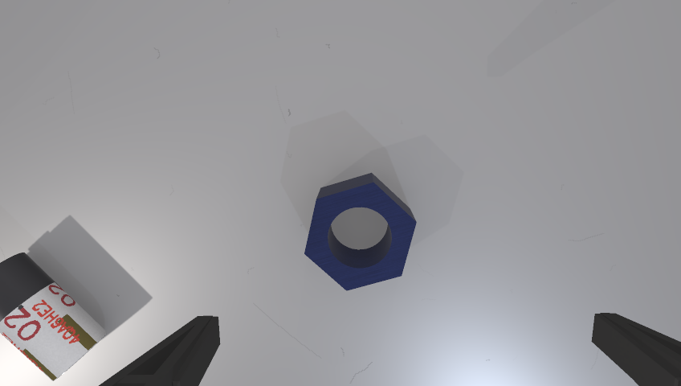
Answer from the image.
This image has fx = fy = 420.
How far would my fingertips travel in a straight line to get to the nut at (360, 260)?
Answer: 0.069m
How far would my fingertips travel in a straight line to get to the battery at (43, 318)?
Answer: 0.154m
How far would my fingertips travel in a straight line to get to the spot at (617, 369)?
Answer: 0.149m
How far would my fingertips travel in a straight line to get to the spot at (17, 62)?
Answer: 0.182m
